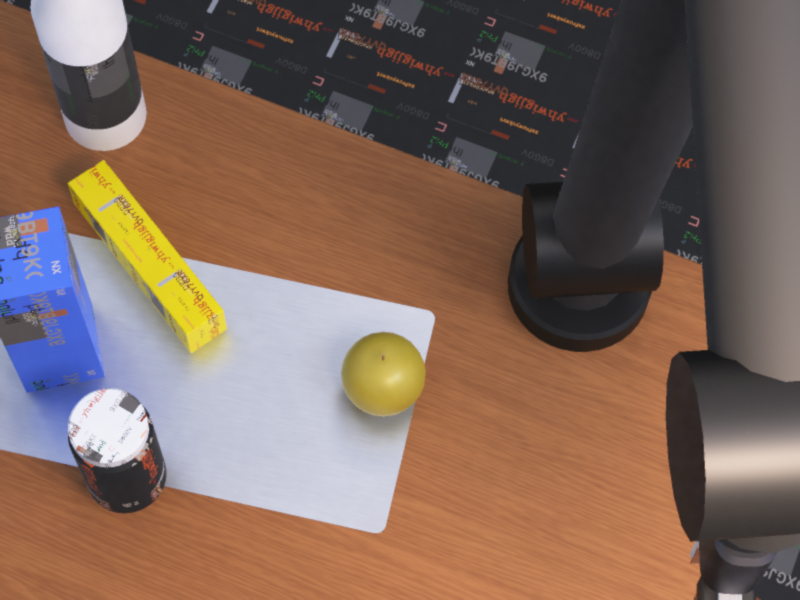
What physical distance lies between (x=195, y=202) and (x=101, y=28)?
0.696ft

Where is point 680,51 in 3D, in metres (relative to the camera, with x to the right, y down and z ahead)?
(0.168, -0.149, 1.100)

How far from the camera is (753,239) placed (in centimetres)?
90.5

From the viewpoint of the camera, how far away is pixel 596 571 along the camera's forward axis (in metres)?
1.540

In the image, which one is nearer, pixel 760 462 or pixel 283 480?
pixel 760 462

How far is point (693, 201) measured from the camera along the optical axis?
2489 millimetres

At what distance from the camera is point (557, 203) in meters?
1.471

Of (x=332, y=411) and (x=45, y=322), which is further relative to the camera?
(x=332, y=411)

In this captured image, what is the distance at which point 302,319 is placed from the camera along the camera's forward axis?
162.7 cm

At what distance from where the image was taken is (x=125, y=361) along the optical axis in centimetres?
160.8

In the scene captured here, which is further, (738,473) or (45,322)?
(45,322)

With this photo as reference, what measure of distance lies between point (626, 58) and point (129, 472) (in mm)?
553

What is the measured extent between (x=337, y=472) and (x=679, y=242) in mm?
1016

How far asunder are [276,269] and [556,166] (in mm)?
932

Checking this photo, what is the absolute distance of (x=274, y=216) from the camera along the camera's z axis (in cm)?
166.8

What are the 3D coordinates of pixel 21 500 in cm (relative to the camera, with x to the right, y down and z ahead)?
(-32.0, 17.0, 155.7)

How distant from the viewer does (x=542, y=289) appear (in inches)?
59.95
